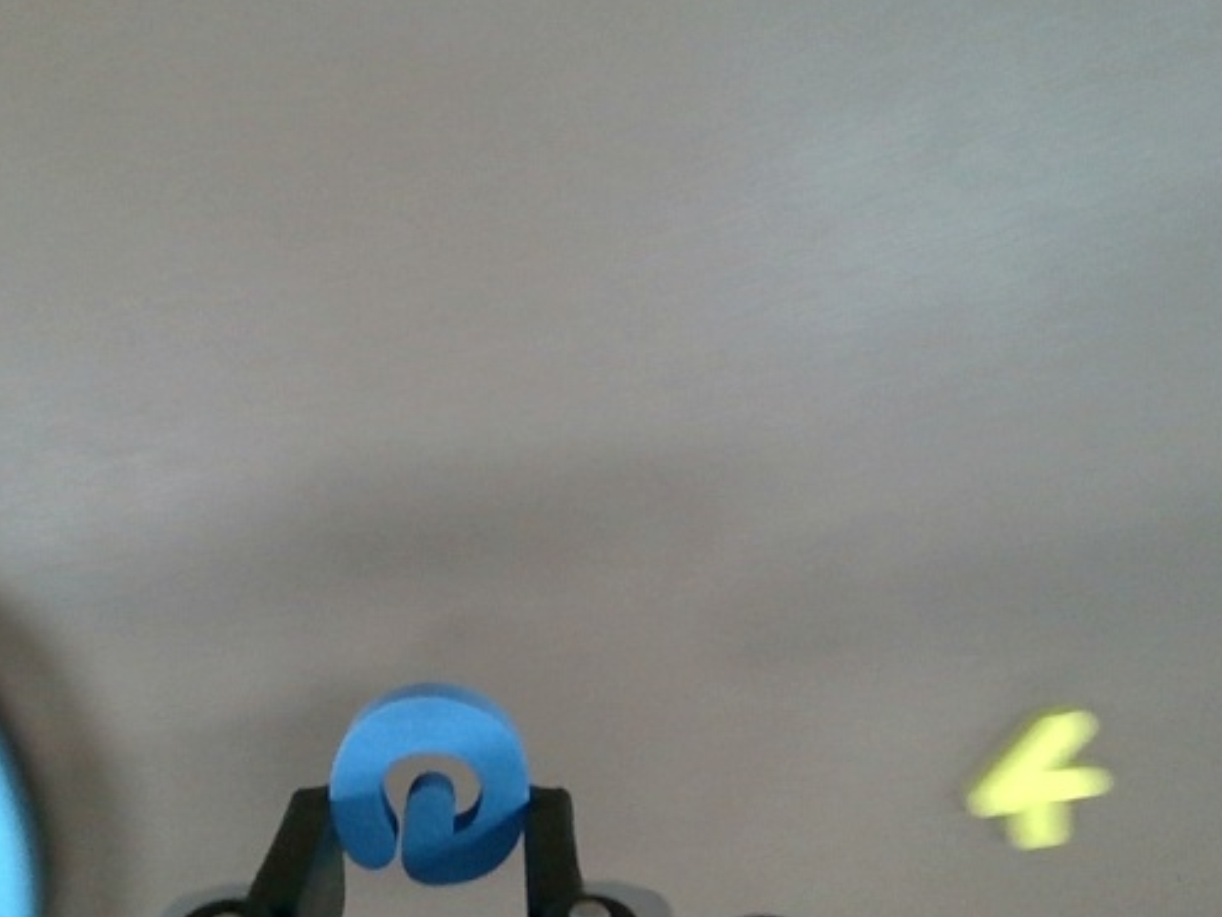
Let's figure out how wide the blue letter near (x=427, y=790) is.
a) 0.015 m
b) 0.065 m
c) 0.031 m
c
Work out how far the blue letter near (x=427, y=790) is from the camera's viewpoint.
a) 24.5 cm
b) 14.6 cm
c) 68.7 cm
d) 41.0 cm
b
